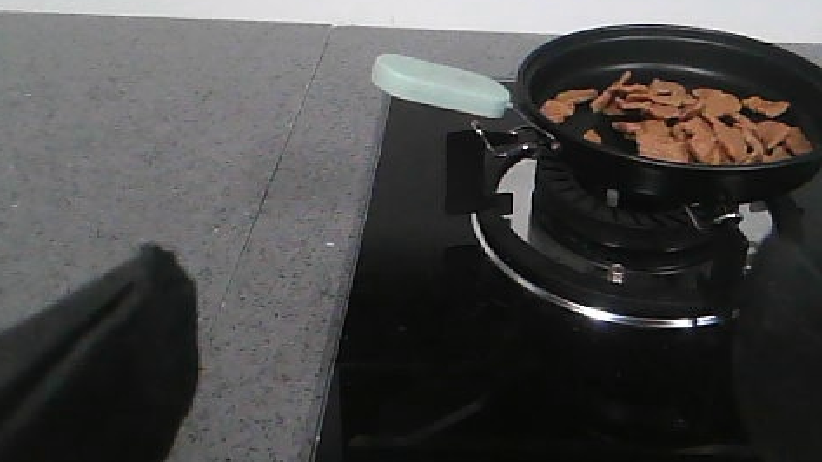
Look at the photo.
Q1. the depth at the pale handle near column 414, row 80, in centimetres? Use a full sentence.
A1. Measured from the camera, the pale handle near column 414, row 80 is 36.2cm away.

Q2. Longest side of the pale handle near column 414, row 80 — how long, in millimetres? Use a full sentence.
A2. The longest visible dimension of the pale handle near column 414, row 80 is 62mm.

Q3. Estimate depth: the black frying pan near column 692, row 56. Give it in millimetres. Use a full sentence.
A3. The distance between the lens and the black frying pan near column 692, row 56 is 498mm.

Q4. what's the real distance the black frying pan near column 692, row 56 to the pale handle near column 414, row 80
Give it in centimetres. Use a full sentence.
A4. The distance separating the black frying pan near column 692, row 56 and the pale handle near column 414, row 80 is roughly 20.4cm.

